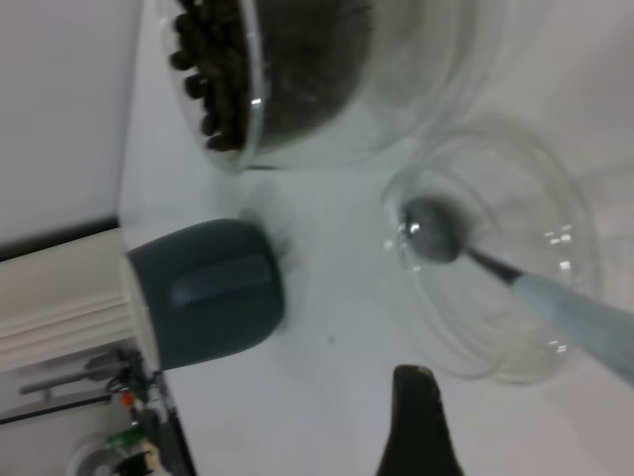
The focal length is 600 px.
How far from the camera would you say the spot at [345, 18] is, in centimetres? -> About 17.6 centimetres.
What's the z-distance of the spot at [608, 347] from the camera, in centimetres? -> Its depth is about 17.2 centimetres.
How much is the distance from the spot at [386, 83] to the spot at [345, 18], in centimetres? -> 6.4 centimetres
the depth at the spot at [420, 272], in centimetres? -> Somewhere near 25.1 centimetres.
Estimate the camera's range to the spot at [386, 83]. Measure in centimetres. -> Its depth is about 23.7 centimetres.
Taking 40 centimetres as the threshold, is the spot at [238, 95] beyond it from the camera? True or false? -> false
